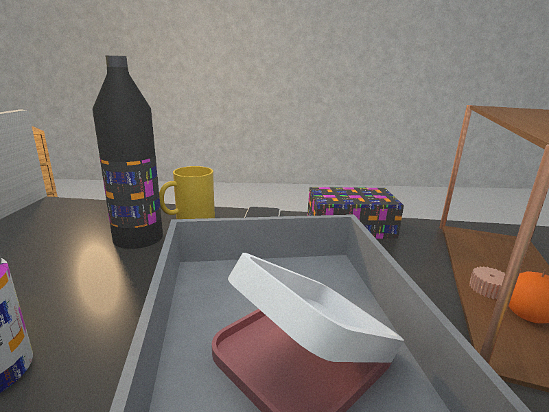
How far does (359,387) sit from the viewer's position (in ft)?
1.11

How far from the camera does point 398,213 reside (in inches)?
26.03

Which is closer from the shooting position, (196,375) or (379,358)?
(379,358)

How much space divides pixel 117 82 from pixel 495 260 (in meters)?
0.68

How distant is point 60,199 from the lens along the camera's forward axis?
81.9cm

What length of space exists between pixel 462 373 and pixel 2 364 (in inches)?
16.73

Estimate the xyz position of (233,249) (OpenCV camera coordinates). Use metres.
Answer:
(-0.067, 0.071, 0.575)

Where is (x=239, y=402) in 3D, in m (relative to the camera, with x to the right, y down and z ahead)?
(-0.034, 0.188, 0.335)

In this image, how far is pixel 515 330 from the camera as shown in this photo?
1.435 feet

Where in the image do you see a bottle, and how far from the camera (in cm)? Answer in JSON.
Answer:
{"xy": [127, 158], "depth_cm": 55.6}

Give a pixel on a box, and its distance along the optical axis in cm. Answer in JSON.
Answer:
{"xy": [361, 204], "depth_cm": 65.1}

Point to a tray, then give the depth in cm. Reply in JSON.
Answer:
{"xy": [309, 319], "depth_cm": 24.5}

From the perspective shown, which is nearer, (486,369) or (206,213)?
(486,369)

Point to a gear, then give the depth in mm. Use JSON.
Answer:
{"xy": [486, 281], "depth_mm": 497}

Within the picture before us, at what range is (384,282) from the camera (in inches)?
18.25

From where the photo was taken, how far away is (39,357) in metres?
0.38

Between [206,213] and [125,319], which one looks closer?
[125,319]

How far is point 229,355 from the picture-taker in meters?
0.39

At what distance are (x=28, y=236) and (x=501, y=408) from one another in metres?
0.73

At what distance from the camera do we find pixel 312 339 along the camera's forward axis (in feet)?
0.79

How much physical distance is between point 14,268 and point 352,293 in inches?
20.36
